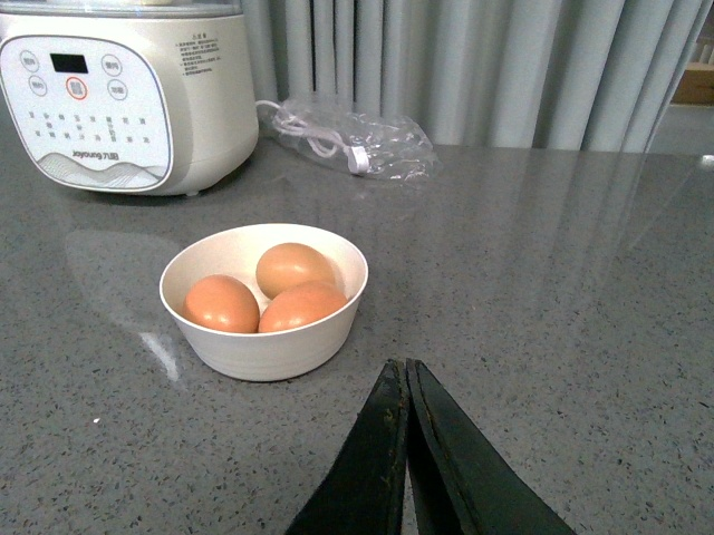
Prompt: How about the white bowl near (286, 353), does it exceed 60 millimetres across?
Response: Yes.

Prompt: Find the depth of the white bowl near (286, 353).
Response: 227 millimetres.

